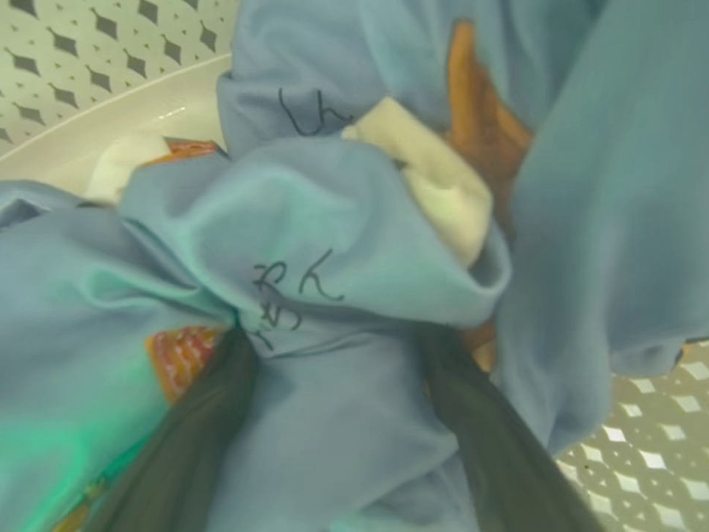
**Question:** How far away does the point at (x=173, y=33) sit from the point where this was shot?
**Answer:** Estimated at 12.8cm.

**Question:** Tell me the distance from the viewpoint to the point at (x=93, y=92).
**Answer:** Approximately 13.3cm.

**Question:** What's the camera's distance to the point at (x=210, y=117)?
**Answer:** Roughly 15.3cm from the viewpoint.

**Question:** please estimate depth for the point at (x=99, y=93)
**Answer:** The camera is 13.4cm from the point at (x=99, y=93).

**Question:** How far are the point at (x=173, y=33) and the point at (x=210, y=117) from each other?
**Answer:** roughly 3.2cm

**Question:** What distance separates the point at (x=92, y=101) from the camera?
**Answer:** I'd say 13.5cm.

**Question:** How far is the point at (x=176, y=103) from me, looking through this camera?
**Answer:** Around 14.7cm.

